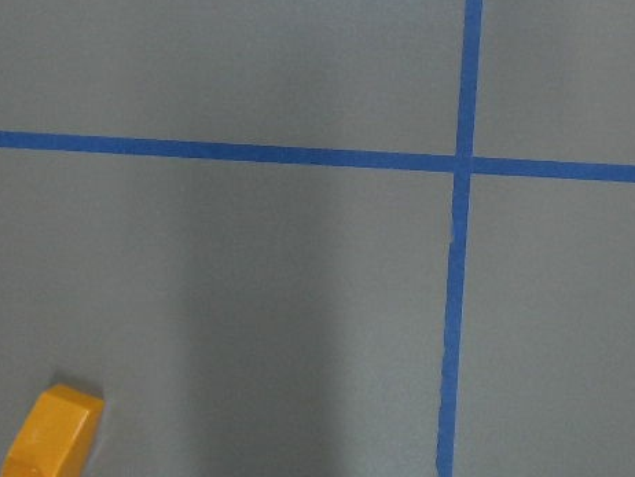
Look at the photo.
**Question:** What's the z-distance of the point at column 186, row 301 from the camera, in cm? Digits only.
**Answer:** 39.2

**Question:** How far from the point at column 406, row 311 is the point at column 39, row 224, in cm? Digits only.
**Answer:** 22.8

**Question:** depth of the point at column 228, row 168
Measure in cm. Digits only.
**Answer:** 38.5

**Question:** How far back from the lens is the point at column 24, row 230, in cm? Digits only.
**Answer:** 40.2

**Question:** What's the range from the camera to the point at column 39, row 224, in cm? Digits only.
**Answer:** 40.0

**Question:** The point at column 220, row 392 from the point at column 24, row 230, distance, in cm? Digits only.
**Answer:** 15.5

**Question:** Report the depth value at the point at column 384, row 443. Measure in cm. Digits only.
**Answer:** 38.0

